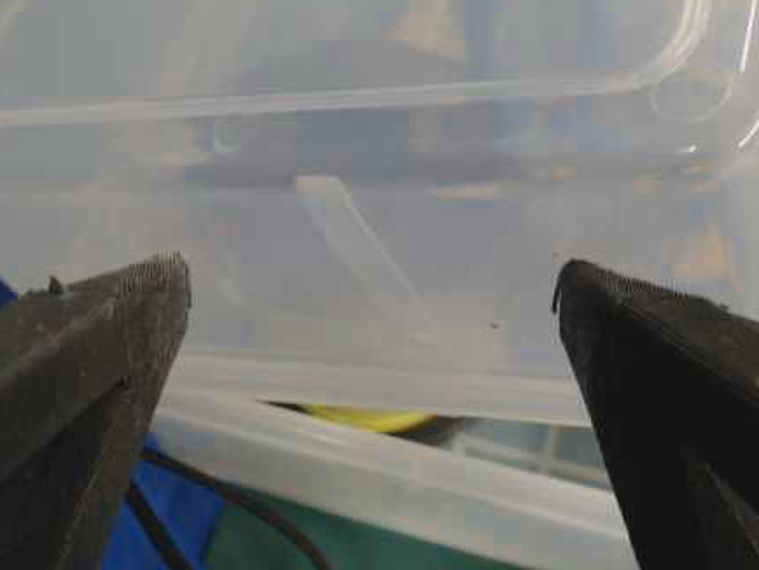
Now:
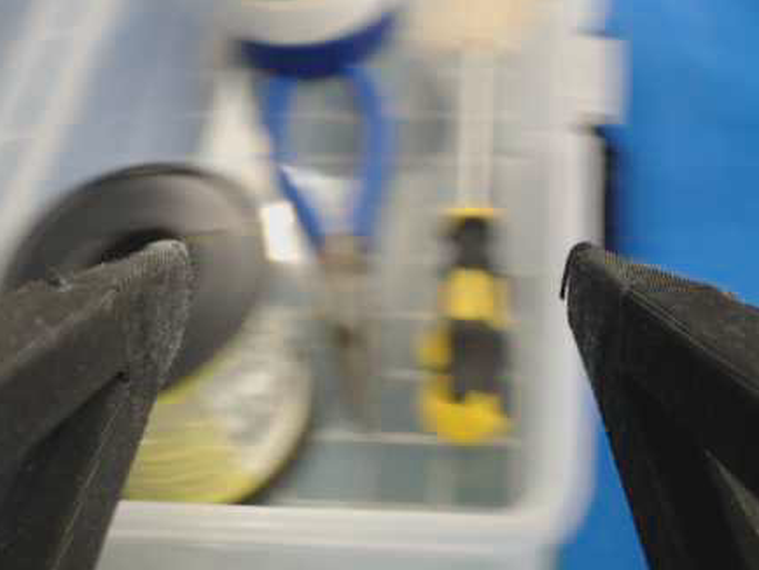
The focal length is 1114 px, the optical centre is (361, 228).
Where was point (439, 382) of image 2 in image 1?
hidden
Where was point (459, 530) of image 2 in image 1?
hidden
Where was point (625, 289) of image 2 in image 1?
on the gripper
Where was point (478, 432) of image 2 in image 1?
hidden
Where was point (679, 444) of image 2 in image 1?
on the gripper
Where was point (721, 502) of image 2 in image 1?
on the gripper
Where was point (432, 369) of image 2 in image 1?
hidden
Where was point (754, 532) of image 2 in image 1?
on the gripper
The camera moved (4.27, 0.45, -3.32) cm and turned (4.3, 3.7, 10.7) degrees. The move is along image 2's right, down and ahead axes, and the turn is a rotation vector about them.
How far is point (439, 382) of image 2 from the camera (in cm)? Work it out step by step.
In image 1: hidden, so can't triangulate
Depth ≈ 33.8 cm
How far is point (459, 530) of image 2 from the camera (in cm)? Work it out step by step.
In image 1: hidden, so can't triangulate
Depth ≈ 26.4 cm
